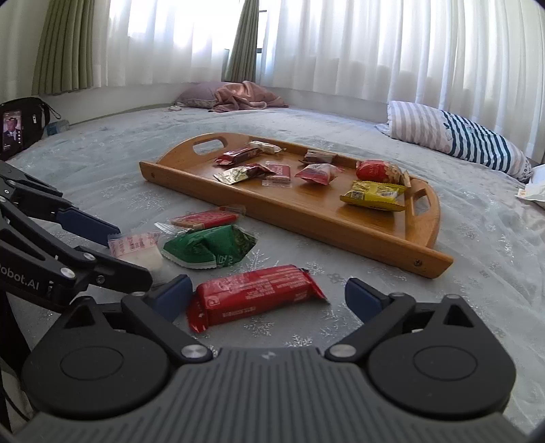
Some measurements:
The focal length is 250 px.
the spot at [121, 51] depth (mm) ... 844
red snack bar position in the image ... [253, 296]
